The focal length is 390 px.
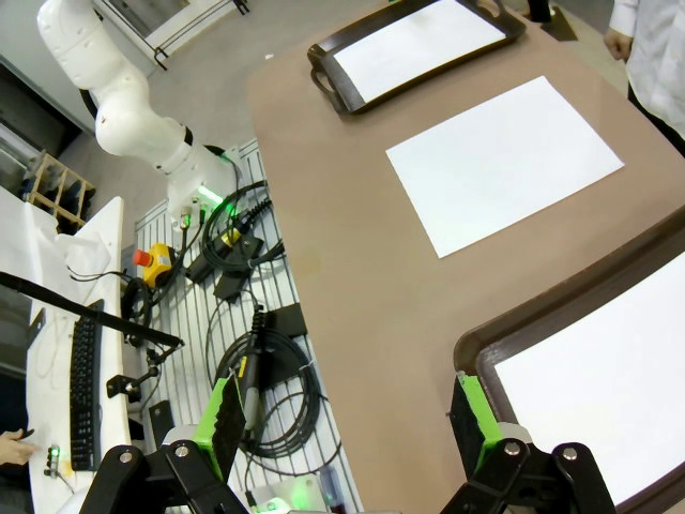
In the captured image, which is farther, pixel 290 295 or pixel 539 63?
pixel 290 295

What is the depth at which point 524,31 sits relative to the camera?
54.5 centimetres

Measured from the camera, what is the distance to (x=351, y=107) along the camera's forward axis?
2.160ft

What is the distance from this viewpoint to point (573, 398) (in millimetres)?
348

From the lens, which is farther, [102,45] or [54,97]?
[54,97]

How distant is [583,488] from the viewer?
0.07 metres

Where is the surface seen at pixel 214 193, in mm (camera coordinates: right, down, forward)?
(-305, -173, 864)

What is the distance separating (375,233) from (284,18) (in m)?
3.11

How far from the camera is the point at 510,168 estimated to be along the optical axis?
1.608 ft

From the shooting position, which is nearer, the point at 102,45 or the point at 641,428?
the point at 641,428

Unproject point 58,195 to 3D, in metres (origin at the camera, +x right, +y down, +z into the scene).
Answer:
(-2.474, -0.617, 2.657)

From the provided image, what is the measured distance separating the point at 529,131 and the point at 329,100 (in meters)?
0.38

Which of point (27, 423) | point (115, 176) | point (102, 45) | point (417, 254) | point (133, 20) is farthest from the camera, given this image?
point (133, 20)

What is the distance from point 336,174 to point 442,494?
1.601ft

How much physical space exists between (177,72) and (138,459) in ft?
13.40

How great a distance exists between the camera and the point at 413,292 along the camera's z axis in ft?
1.58

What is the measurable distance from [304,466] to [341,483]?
0.242ft

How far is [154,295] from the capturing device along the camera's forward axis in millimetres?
874

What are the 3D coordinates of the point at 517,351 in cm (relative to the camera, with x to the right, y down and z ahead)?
(19.2, 9.4, 39.4)

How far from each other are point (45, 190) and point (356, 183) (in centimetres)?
344.9

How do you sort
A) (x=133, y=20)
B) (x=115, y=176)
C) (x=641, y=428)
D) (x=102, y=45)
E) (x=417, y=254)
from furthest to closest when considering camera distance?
1. (x=133, y=20)
2. (x=115, y=176)
3. (x=102, y=45)
4. (x=417, y=254)
5. (x=641, y=428)

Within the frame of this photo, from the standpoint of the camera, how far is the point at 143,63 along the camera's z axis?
3.55 meters

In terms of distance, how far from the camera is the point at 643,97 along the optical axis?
0.54m
